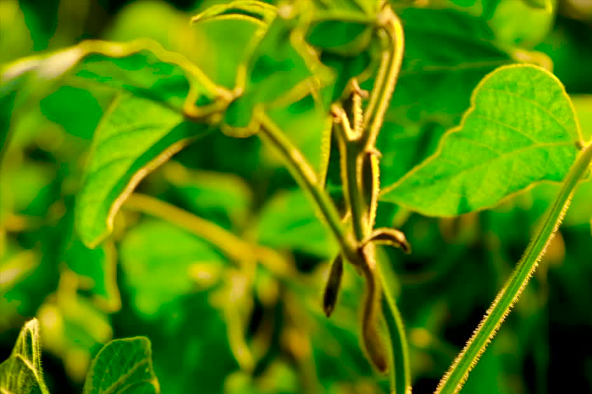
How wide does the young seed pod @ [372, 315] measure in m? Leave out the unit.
0.005

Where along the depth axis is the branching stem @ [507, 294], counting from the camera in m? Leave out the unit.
0.250

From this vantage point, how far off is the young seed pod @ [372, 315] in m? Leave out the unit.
0.273

